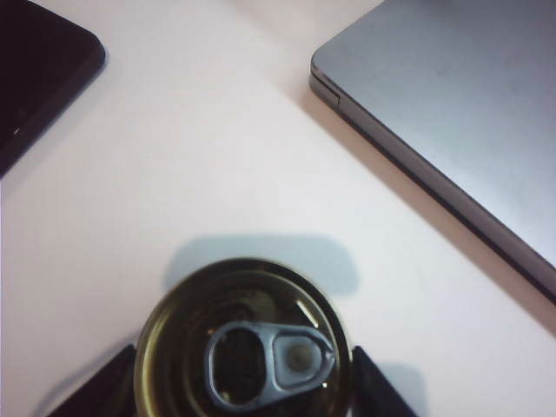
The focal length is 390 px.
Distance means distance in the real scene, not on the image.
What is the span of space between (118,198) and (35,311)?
0.062 m

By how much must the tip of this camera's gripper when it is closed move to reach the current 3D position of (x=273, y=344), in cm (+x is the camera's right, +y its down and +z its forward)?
(0.6, -0.2, 0.6)

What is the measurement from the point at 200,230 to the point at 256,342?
0.095 m

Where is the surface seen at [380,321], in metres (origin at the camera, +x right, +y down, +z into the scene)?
(0.042, 0.049, 0.171)

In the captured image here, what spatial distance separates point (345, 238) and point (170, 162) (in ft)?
0.316

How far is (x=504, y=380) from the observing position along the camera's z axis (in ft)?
0.529

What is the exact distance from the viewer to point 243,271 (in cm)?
10.9

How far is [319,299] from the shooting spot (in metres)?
0.106

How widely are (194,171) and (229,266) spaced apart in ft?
0.337

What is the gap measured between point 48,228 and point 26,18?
0.426 feet

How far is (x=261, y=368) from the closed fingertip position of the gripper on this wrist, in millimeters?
7

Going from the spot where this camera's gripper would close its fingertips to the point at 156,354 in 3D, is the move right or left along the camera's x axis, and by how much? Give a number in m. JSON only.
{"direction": "left", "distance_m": 0.023}

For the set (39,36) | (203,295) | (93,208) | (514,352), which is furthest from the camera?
(39,36)

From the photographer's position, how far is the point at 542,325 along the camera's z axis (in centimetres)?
16.9

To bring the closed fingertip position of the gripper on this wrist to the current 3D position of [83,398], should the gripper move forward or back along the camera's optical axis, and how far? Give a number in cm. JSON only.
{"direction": "back", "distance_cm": 1.9}

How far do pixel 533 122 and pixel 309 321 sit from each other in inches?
5.93

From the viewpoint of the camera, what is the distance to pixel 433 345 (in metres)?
0.167

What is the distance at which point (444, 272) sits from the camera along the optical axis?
17.9 cm

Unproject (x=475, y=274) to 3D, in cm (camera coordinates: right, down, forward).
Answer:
(8.6, 3.0, 17.8)

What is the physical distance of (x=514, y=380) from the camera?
161mm

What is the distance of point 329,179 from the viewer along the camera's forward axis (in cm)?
19.7

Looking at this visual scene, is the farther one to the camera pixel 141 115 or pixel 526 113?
pixel 141 115

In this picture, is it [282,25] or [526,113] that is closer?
[526,113]

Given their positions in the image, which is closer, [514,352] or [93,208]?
[514,352]

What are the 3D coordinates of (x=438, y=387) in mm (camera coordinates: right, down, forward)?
(63, 73, 161)

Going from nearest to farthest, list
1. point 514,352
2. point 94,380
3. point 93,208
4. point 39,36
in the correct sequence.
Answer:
1. point 94,380
2. point 514,352
3. point 93,208
4. point 39,36

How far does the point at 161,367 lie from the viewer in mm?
100
